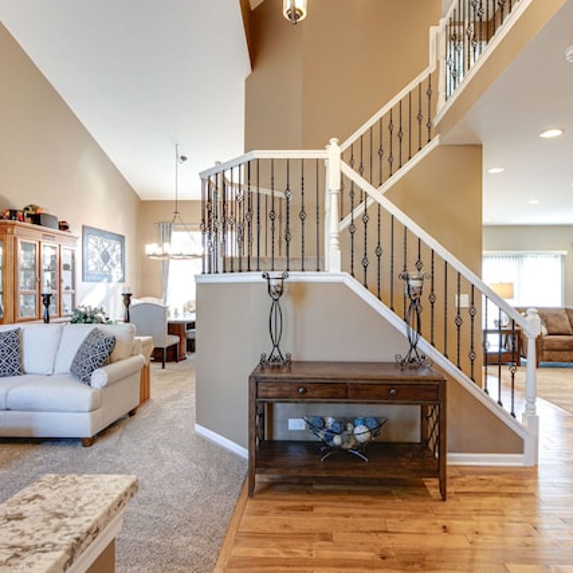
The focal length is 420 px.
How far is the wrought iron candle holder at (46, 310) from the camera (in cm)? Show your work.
Opposite edges: (46, 293), (46, 323)
Actual size ≈ 39.0 cm
Apparent size = 323 − 293 = 30 px
Depth = focal length × actual size / apparent size = 420 × 39.0 / 30 = 546.0 cm
